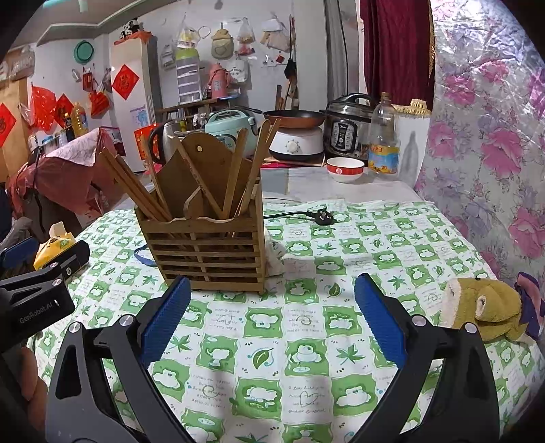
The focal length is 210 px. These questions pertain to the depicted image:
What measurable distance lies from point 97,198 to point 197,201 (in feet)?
6.452

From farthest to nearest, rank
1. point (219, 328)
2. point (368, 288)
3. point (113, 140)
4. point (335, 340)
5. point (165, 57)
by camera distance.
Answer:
point (113, 140)
point (165, 57)
point (219, 328)
point (335, 340)
point (368, 288)

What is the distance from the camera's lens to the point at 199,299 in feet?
0.841

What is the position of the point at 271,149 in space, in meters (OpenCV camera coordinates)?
(-0.005, -0.279, 0.816)

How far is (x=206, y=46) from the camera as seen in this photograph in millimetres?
1657

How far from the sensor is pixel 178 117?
1933mm

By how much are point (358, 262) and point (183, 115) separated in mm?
2211

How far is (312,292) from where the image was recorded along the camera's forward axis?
259 mm

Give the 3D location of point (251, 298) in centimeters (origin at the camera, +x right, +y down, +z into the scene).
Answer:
(-2.7, 10.4, 25.7)

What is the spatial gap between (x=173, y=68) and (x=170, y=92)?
1.051 ft

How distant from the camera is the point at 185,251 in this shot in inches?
9.15

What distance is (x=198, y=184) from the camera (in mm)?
239

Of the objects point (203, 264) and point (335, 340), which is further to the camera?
point (203, 264)

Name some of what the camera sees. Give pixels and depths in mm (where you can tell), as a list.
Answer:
- bowl [345,169]: 577 mm
- plush toy [484,308]
- bottle [384,140]: 583 mm
- cloth [276,256]: 326 mm

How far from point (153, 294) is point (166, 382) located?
141 mm

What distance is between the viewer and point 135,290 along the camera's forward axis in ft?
0.854

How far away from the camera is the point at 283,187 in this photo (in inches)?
24.36

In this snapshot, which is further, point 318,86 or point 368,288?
point 318,86
